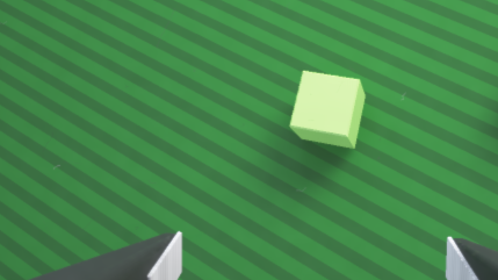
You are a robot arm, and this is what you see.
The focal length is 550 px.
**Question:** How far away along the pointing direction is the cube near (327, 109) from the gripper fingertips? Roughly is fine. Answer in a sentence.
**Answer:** The axial distance from the jaws to the cube near (327, 109) is 0.28 metres.

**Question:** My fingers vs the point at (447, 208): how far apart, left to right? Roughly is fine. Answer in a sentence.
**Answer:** The TCP must translate sideways to align with the point at (447, 208), by 0.10 metres to the right.

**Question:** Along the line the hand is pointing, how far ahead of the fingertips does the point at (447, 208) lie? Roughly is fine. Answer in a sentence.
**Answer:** Ignoring sideways offset, the point at (447, 208) is ahead of the fingertips along the gripper's axis by 0.28 metres.

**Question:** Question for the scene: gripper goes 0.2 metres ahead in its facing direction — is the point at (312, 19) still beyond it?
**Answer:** Yep

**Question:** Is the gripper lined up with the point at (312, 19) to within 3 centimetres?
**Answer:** Nope

